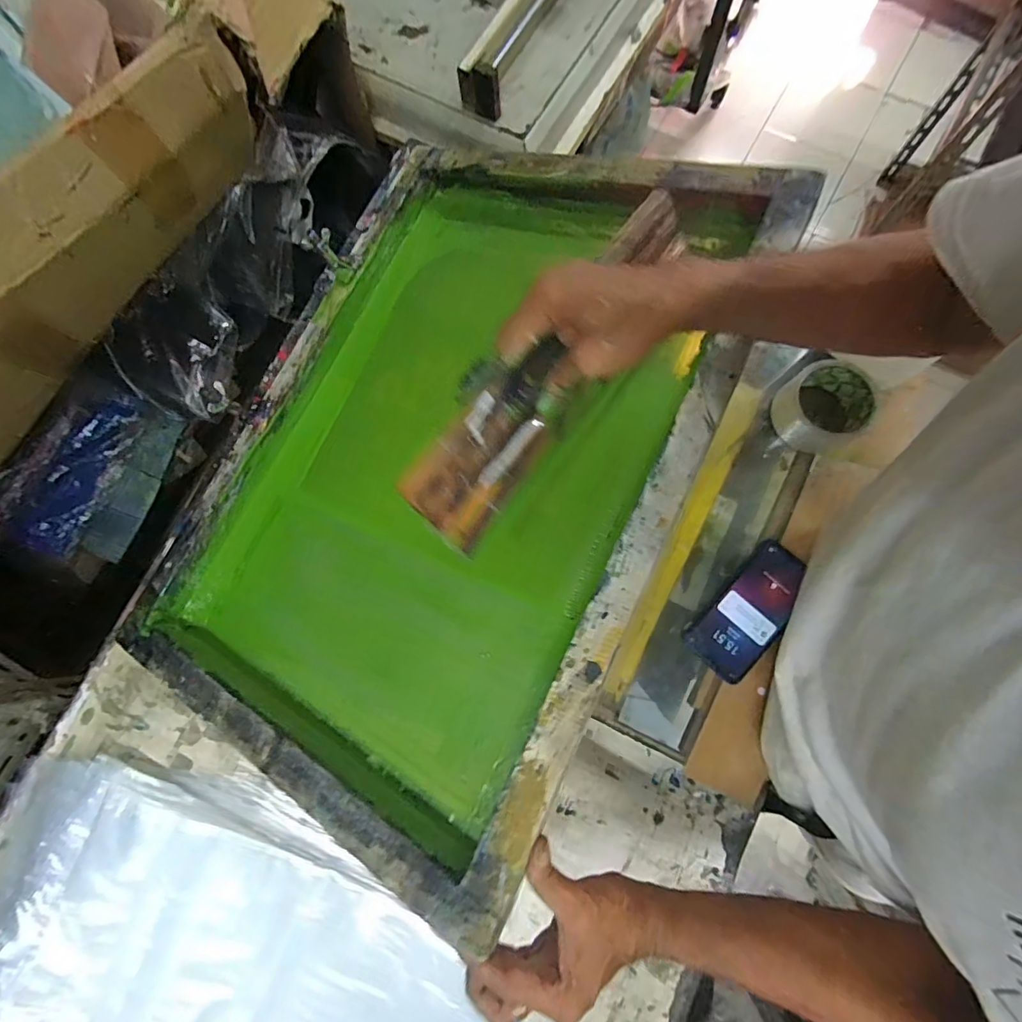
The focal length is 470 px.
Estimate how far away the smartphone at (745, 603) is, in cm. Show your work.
Edges: (797, 556), (704, 664)
Actual size parallel to the image plane ≈ 15.3 cm
Apparent size = √((797 - 704)² + (664 - 556)²) = 143 px
Depth = focal length · actual size / apparent size = 470 · 15.3 / 143 = 50.3 cm
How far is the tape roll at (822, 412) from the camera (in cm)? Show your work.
Edges: (781, 443), (864, 374)
Actual size parallel to the image plane ≈ 12.0 cm
Apparent size = √((864 - 781)² + (443 - 374)²) = 108 px
Depth = focal length · actual size / apparent size = 470 · 12.0 / 108 = 52.2 cm
